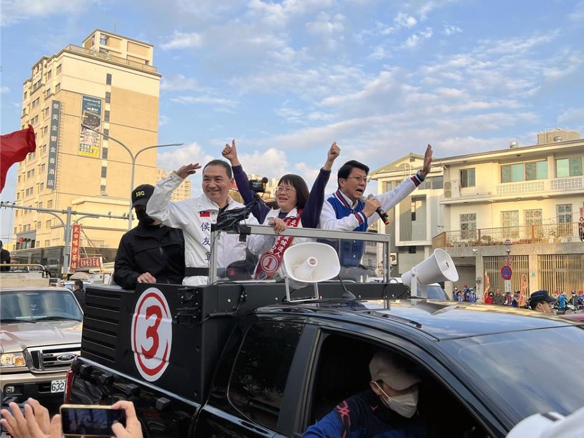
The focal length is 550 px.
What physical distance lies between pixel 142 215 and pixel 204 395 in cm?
256

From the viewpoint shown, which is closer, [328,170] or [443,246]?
[328,170]

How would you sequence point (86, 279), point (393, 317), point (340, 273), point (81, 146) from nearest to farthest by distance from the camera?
point (393, 317) → point (340, 273) → point (86, 279) → point (81, 146)

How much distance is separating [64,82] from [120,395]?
83.4 metres

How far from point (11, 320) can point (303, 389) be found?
717 cm

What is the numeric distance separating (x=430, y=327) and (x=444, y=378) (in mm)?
356

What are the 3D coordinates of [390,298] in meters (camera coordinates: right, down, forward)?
(0.64, 0.52, 3.63)

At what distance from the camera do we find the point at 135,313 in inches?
145

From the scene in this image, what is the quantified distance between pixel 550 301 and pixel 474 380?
276 inches

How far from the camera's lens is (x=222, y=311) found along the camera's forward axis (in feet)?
10.4

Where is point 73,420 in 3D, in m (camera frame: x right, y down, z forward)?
(-0.64, 0.59, 1.63)

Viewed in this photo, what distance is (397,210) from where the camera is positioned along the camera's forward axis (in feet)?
147

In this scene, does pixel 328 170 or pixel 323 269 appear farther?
pixel 328 170

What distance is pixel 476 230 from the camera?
36.9 m

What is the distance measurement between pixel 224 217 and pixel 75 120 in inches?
3224

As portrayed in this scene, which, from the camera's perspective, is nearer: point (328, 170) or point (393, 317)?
point (393, 317)

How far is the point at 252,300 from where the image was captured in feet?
10.9

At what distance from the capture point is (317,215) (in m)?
4.41

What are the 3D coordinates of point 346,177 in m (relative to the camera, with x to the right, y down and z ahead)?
(0.47, -0.35, 4.75)

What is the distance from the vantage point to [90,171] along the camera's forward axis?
79.1 m

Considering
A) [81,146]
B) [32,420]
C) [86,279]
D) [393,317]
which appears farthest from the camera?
[81,146]

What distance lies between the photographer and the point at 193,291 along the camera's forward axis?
3.17m

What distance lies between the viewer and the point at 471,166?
127 feet
